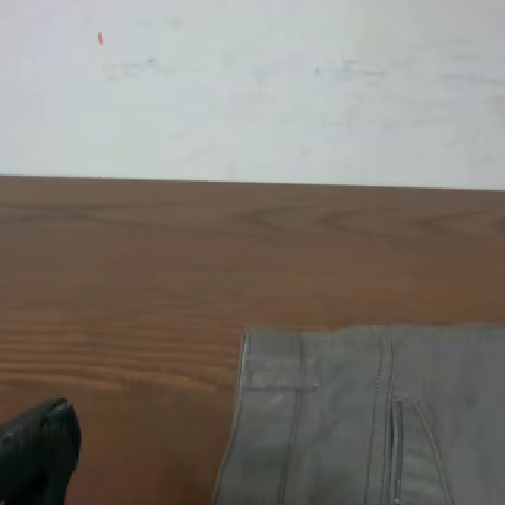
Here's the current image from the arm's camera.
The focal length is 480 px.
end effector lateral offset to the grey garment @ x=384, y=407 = right by 5.2cm
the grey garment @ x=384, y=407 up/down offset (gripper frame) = down by 15.3cm
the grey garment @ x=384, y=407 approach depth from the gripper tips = 16.2cm
